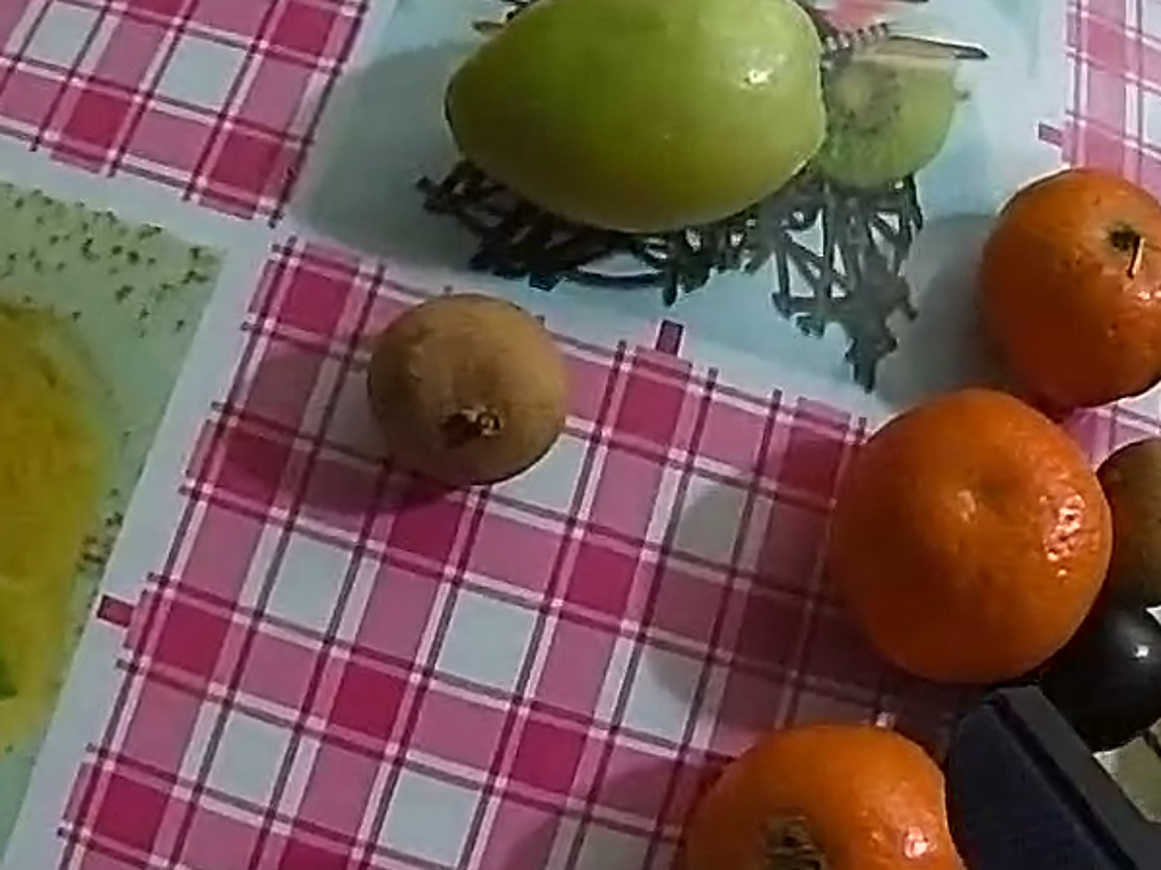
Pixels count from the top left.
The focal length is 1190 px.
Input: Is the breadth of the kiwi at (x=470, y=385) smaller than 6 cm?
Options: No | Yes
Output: Yes
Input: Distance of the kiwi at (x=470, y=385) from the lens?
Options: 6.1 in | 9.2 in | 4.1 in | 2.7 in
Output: 6.1 in
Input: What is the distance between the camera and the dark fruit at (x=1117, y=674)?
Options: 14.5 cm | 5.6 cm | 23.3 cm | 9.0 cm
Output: 14.5 cm
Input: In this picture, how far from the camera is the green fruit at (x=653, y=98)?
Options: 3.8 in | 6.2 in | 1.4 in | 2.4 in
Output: 6.2 in
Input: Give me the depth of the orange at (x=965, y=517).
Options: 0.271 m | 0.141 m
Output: 0.141 m
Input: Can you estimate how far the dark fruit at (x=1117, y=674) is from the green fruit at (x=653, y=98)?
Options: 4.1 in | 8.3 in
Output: 4.1 in
